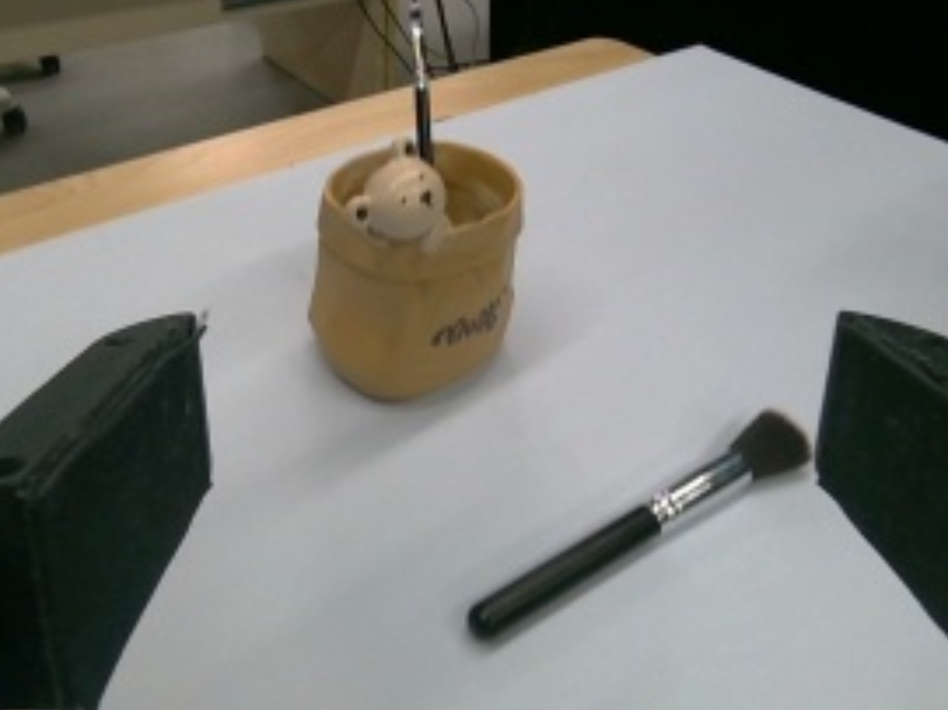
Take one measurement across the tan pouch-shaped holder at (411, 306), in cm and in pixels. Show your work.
Actual size ≈ 7.3 cm
Edge pixels: (321, 261), (509, 280)
Size in the image = √((509 - 321)² + (280 - 261)²) = 189 px
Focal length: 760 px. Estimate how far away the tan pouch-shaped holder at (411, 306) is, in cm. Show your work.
Depth = focal length × actual size / size in the image = 760 × 7.3 / 189 = 29.4 cm
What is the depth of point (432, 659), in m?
0.224
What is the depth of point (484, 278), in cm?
28.6
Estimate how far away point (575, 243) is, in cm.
40.2
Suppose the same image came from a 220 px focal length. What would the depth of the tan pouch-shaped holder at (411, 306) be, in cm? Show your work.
Depth = focal length × actual size / size in the image = 220 × 7.3 / 189 = 8.5 cm
